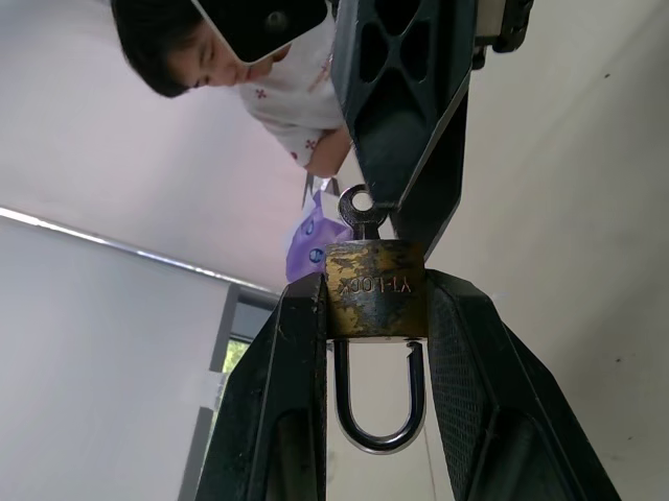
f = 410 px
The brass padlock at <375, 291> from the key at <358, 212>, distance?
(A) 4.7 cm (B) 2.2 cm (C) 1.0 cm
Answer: B
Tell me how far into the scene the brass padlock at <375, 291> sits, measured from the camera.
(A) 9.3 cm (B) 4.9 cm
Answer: A
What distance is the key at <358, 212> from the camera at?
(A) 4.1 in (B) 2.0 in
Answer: A
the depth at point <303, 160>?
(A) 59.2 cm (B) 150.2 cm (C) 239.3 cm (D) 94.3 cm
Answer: D
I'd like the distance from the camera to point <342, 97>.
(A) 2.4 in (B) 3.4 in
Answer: B
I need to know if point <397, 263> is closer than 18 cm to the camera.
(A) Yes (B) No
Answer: A
